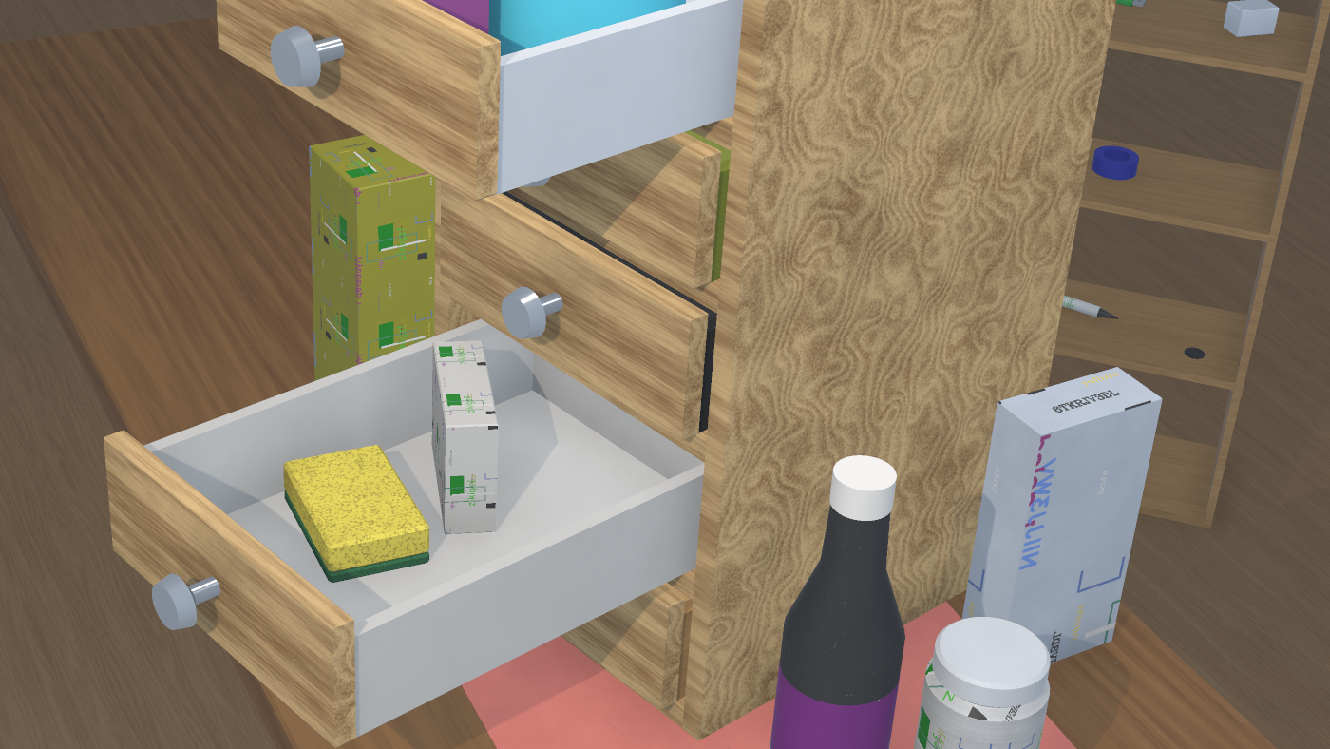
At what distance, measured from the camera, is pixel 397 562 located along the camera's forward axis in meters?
1.16

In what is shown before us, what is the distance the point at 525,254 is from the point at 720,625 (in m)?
0.23

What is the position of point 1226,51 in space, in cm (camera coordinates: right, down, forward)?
(61.0, -35.0, 238.4)

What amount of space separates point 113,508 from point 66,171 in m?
0.69

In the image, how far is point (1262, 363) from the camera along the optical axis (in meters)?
3.00

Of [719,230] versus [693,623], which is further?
[693,623]

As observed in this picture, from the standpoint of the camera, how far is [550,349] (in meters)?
1.18

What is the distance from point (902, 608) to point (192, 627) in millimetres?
1249

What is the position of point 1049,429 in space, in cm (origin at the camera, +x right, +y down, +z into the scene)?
(20.8, 3.0, 119.0)

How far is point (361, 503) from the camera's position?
116.5 cm

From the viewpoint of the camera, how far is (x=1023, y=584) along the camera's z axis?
1.24 m

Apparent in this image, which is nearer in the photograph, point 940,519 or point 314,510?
point 314,510

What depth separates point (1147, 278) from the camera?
3.19m

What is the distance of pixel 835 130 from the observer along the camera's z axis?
1.07 metres

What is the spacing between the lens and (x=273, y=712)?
122.1cm

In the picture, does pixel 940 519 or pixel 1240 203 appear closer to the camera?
pixel 940 519

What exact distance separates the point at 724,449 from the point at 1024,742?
0.685 ft
